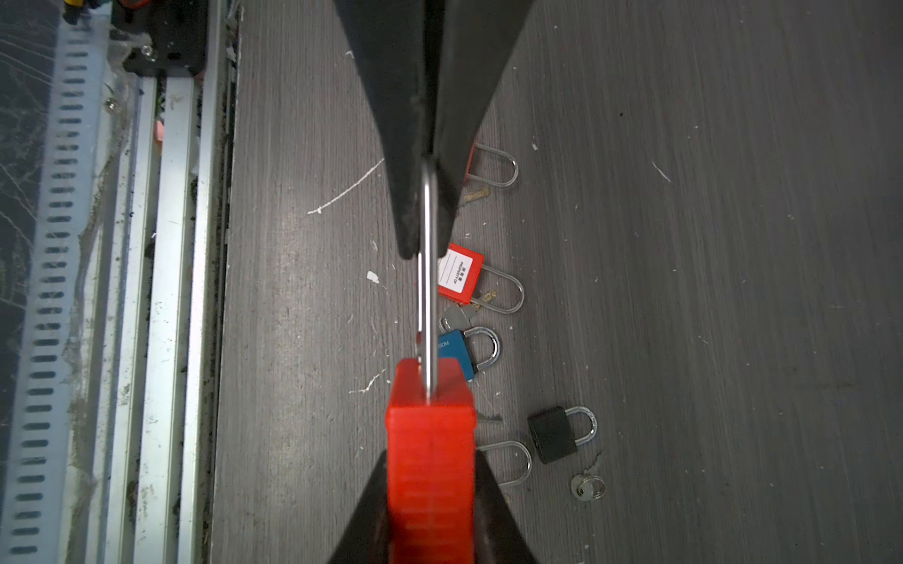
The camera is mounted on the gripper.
### Taking the gripper as zero, is the black padlock at pixel (x=556, y=443)'s sideways error toward the camera's left or right?
Right.

### If you slide a card upward over the picture from the bottom, which of the black padlock at pixel (x=556, y=443) or the blue padlock at pixel (x=453, y=347) disappears sooner?
The black padlock.

